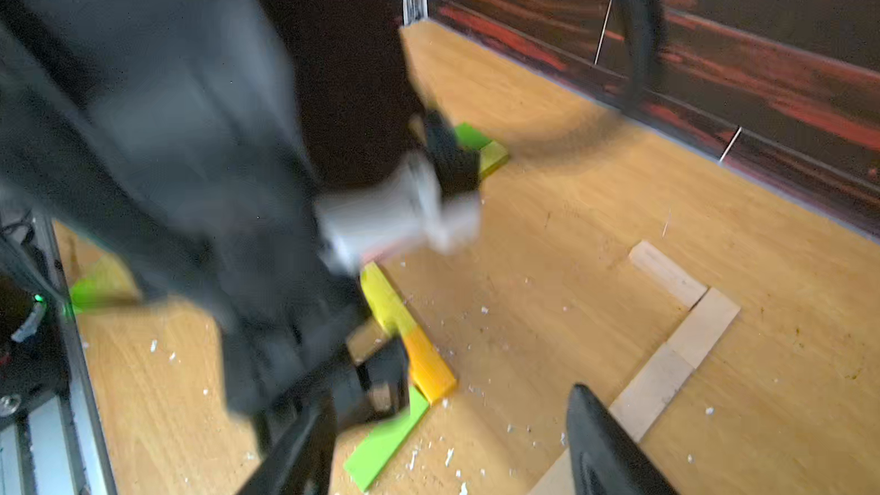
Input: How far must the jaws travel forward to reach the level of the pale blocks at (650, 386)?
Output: Looks like 16.1cm.
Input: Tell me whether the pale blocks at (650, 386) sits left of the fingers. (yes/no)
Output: No.
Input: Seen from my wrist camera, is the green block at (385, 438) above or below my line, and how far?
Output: You need 22.4cm down.
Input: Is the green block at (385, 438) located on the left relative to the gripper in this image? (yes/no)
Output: Yes.
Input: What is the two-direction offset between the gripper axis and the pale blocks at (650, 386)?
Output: Move the gripper 17.9cm right and 19.9cm down.
